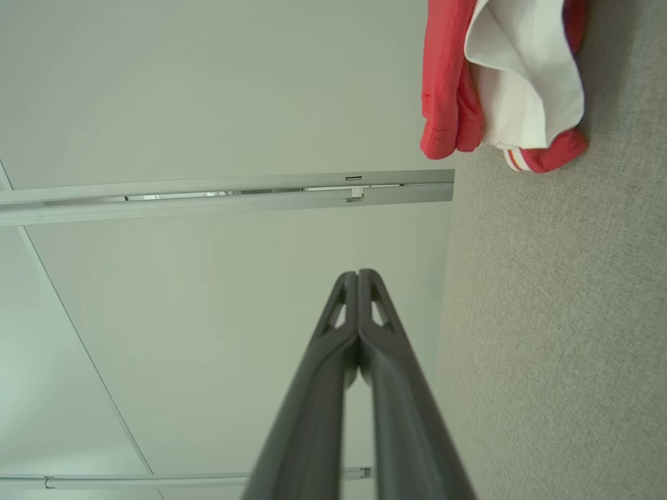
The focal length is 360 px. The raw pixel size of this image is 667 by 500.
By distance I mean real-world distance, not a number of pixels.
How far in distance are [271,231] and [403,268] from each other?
1.033 feet

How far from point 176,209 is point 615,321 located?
740mm

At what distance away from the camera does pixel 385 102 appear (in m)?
0.672

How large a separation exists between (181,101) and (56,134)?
0.805 feet

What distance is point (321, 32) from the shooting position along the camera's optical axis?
61.4cm

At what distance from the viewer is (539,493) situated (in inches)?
8.91

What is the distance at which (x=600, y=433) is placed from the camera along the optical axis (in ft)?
0.548

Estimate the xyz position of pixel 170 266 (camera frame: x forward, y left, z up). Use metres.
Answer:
(0.790, 0.356, -0.036)

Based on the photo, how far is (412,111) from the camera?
678 mm

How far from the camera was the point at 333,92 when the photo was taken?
662 mm

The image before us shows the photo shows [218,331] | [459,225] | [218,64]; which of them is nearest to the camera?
[459,225]

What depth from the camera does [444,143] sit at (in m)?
0.211

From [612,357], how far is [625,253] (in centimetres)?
4.9

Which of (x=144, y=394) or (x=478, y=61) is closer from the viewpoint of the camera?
(x=478, y=61)

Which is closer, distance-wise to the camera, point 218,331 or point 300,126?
point 300,126

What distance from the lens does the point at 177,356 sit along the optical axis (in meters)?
0.905

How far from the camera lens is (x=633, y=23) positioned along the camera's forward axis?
12.8cm

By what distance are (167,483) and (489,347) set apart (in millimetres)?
1264

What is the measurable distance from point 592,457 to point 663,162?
15.0 cm

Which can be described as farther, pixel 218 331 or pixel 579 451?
pixel 218 331

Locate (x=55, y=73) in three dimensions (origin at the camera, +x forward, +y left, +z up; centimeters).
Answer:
(62.2, 49.0, 31.2)

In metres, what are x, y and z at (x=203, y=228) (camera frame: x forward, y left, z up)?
(0.750, 0.270, 0.045)

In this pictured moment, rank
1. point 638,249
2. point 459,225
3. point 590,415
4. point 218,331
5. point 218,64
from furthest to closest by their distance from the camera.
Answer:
point 218,331 → point 218,64 → point 459,225 → point 590,415 → point 638,249
